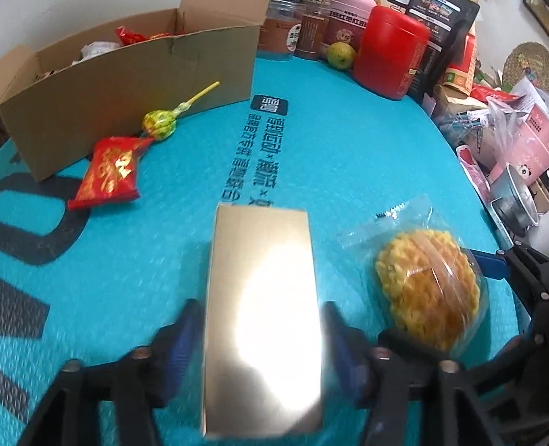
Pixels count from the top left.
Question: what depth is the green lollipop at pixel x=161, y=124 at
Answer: 170 millimeters

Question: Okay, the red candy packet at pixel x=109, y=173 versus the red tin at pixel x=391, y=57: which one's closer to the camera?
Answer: the red candy packet

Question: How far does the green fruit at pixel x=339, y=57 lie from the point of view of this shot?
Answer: 342 millimeters

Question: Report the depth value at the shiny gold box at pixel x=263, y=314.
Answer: 95 millimeters

